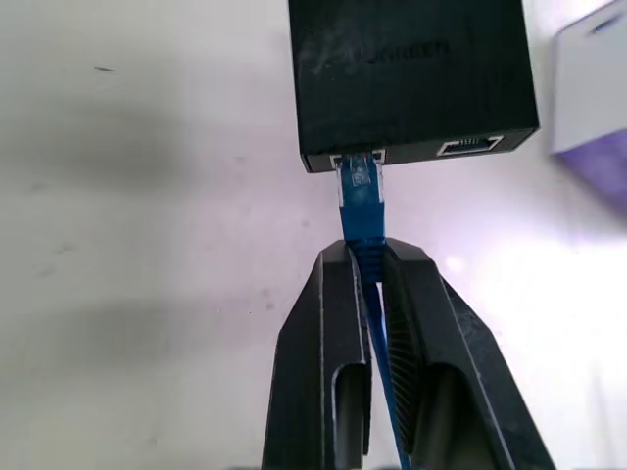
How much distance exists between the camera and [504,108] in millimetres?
81

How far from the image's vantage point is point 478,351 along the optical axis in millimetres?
63

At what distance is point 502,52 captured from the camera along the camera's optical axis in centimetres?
8.0

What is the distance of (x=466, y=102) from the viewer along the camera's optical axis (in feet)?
0.269

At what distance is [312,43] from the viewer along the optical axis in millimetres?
85

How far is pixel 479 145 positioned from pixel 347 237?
37 mm

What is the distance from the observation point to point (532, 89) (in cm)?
8.0

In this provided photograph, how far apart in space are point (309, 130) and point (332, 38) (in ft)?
0.067

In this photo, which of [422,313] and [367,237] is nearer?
[422,313]

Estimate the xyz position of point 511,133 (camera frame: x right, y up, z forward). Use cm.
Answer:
(4.4, 2.2, 8.3)

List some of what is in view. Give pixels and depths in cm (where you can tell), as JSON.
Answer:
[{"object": "box", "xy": [411, 79], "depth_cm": 8.2}, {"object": "cable", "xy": [361, 210]}]

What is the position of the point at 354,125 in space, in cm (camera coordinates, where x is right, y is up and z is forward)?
(1.0, 2.4, 8.5)

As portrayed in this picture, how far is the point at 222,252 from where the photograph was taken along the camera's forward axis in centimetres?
12.6

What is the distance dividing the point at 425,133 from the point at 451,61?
0.63 inches

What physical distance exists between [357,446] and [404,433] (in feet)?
0.041

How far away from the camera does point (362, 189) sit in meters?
0.092
